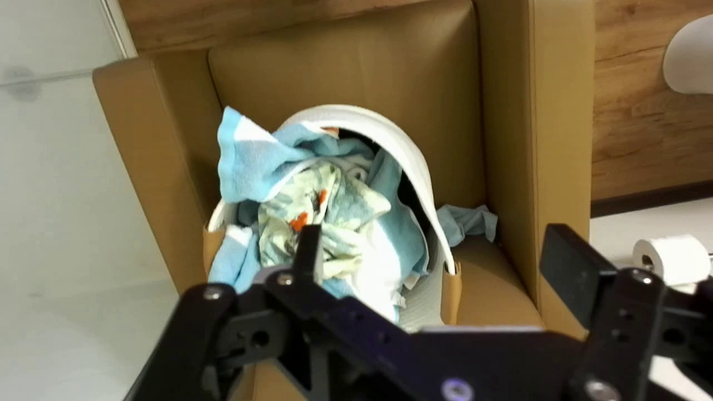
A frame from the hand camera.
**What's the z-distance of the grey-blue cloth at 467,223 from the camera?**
930mm

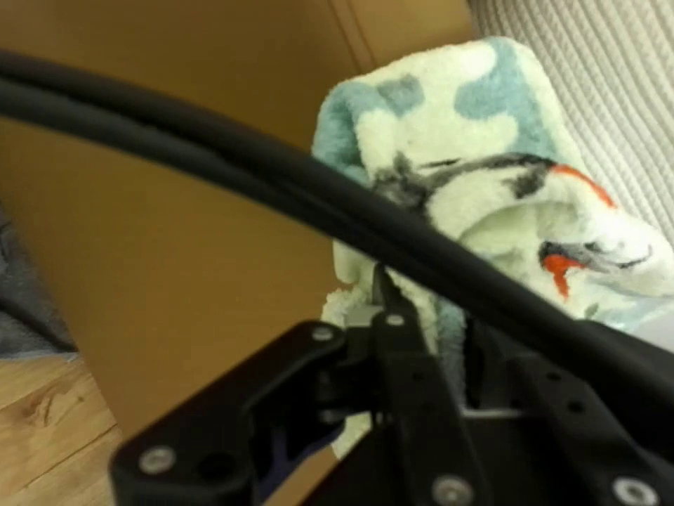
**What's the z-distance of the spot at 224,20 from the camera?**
252mm

